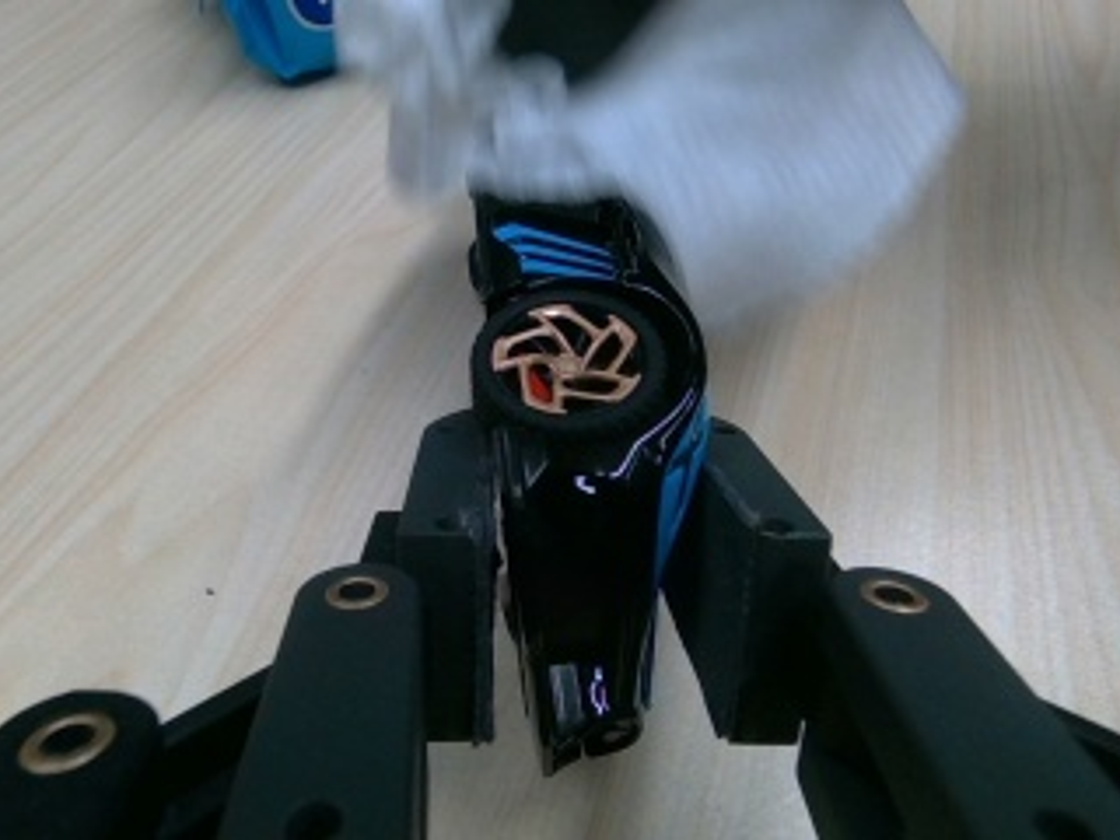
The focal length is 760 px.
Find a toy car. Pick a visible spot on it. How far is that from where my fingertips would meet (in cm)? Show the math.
Where the fingertips would meet: pixel (575, 470), depth ≈ 11.4 cm
Toy car: pixel (589, 502), depth ≈ 7.2 cm
Ahead = object depth − fingertip depth = 7.2 − 11.4 = -4.2 cm
Right of the fingertips ≈ -0.2 cm
Down from the fingertips ≈ 0.0 cm
Total distance = √(ahead² + right² + down²) = √((-4.2)² + (-0.2)² + 0.0²) = 4.2 cm
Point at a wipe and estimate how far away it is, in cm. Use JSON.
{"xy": [764, 117], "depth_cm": 11.7}
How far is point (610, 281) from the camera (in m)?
0.09
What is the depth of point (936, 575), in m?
0.13
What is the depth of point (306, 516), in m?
0.15
